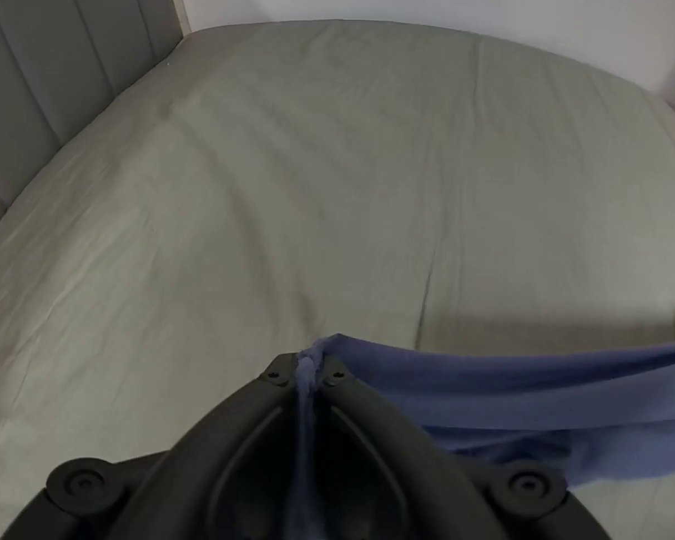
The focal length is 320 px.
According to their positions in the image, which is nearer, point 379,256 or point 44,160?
point 379,256

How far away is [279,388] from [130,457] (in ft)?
0.566

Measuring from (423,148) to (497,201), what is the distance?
0.321ft

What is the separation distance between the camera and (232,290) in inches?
9.09

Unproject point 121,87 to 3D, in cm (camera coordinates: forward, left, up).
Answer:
(44.9, 42.6, 34.8)

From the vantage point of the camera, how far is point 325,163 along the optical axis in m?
0.300

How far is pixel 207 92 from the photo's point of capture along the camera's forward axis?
39.0 centimetres

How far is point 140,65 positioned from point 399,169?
60.4 cm

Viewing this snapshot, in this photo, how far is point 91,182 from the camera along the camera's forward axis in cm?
29.9

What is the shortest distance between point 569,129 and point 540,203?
0.650 feet

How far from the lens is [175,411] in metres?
0.184

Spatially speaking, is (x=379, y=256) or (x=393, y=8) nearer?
(x=379, y=256)

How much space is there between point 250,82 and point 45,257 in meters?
0.369

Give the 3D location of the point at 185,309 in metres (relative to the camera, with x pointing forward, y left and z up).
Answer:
(0.222, 0.114, -0.033)

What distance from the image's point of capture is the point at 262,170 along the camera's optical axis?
29.6 cm

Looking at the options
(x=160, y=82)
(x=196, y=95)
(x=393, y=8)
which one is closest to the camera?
(x=196, y=95)

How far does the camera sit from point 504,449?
0.160 meters

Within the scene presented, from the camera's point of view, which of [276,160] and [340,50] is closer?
[276,160]

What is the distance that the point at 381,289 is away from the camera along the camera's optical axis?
23.2cm

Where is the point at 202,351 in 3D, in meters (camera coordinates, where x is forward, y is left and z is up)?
(0.206, 0.093, -0.060)

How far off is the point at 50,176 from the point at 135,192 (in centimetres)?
20.2

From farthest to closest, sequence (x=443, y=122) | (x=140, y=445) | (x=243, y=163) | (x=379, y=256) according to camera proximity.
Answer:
(x=443, y=122)
(x=243, y=163)
(x=379, y=256)
(x=140, y=445)

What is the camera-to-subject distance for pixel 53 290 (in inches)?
8.77
